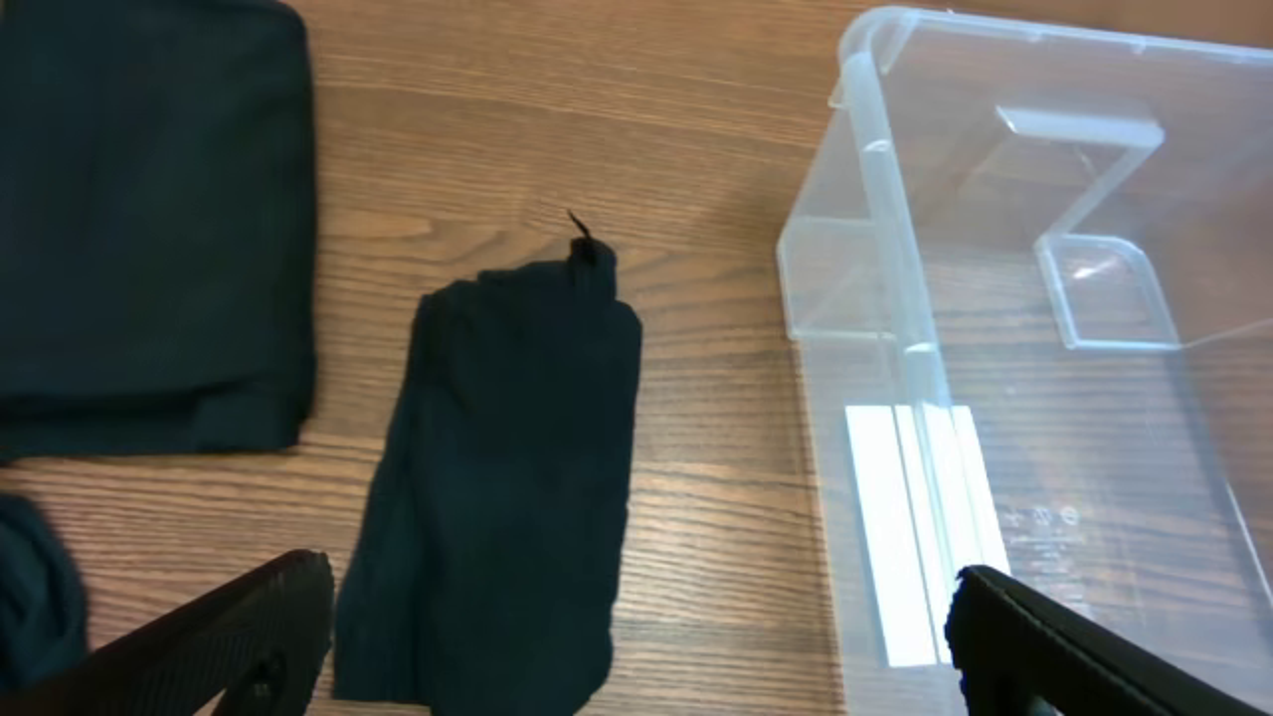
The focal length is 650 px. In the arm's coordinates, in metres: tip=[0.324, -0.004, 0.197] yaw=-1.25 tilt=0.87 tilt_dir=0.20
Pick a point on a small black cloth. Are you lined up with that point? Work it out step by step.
Small black cloth: pixel (480, 589)
Spot straight below the gripper: (569, 619)
Gap right in the picture ≈ -0.035 m
Gap up in the picture ≈ 0.011 m
Picture right, in the arm's axes = (cos(yaw), sin(yaw)) = (cos(-1.25), sin(-1.25)) = (0.315, -0.949)
Picture up, in the arm's axes = (-sin(yaw), cos(yaw)) = (0.949, 0.315)
Move = gap right * picture right + gap up * picture up = -0.035 * (0.315, -0.949) + 0.011 * (0.949, 0.315) = (-0.001, 0.037) m
New position = tip + move = (0.324, -0.004) + (-0.001, 0.037) = (0.323, 0.033) m
Length of the move = sqrt((-0.001)^2 + 0.037^2) = 0.037 m
Lined up (within 0.02 m)? 0.037 >= 0.02, so no
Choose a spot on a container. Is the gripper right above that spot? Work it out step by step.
Container: pixel (1027, 241)
Spot straight below the gripper: (569, 619)
Gap right in the picture ≈ 0.263 m
Gap up in the picture ≈ 0.213 m
Picture right, in the arm's axes = (cos(yaw), sin(yaw)) = (cos(-1.25), sin(-1.25)) = (0.315, -0.949)
Picture up, in the arm's axes = (-sin(yaw), cos(yaw)) = (0.949, 0.315)
Move = gap right * picture right + gap up * picture up = 0.263 * (0.315, -0.949) + 0.213 * (0.949, 0.315) = (0.285, -0.182) m
New position = tip + move = (0.324, -0.004) + (0.285, -0.182) = (0.609, -0.186) m
Length of the move = sqrt(0.285^2 + (-0.182)^2) = 0.338 m
Lined up (within 0.02 m)? 0.338 >= 0.02, so no
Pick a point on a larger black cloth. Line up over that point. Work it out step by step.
Larger black cloth: pixel (156, 112)
Spot straight below the gripper: (569, 619)
Gap right in the picture ≈ -0.201 m
Gap up in the picture ≈ 0.212 m
Picture right, in the arm's axes = (cos(yaw), sin(yaw)) = (cos(-1.25), sin(-1.25)) = (0.315, -0.949)
Picture up, in the arm's axes = (-sin(yaw), cos(yaw)) = (0.949, 0.315)
Move = gap right * picture right + gap up * picture up = -0.201 * (0.315, -0.949) + 0.212 * (0.949, 0.315) = (0.138, 0.258) m
New position = tip + move = (0.324, -0.004) + (0.138, 0.258) = (0.462, 0.254) m
Length of the move = sqrt(0.138^2 + 0.258^2) = 0.293 m
Lined up before the move (within 0.02 m)? 0.293 >= 0.02, so no
